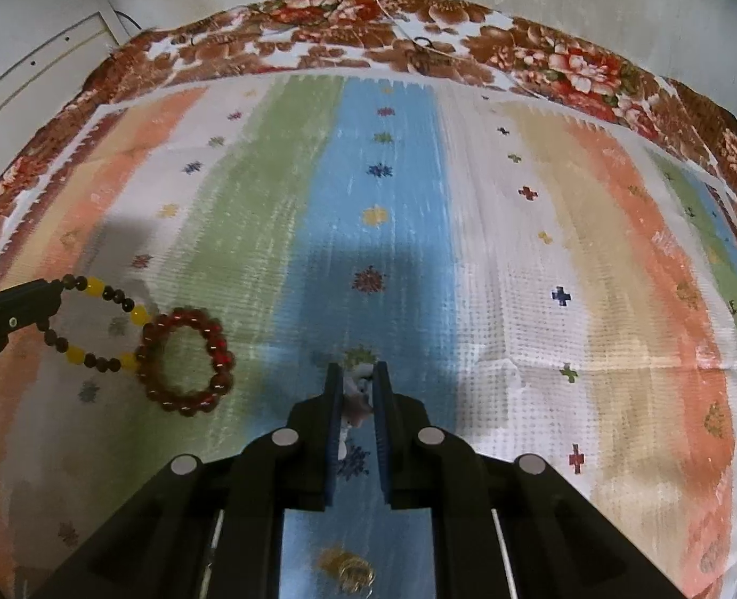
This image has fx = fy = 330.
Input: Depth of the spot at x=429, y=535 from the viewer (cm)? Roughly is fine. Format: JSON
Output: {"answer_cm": 14}
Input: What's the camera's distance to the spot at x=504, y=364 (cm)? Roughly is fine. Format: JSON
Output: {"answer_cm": 19}
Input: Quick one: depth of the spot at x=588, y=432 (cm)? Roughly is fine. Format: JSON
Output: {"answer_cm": 16}
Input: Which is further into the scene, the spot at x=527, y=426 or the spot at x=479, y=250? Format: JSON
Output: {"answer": "spot at x=479, y=250"}
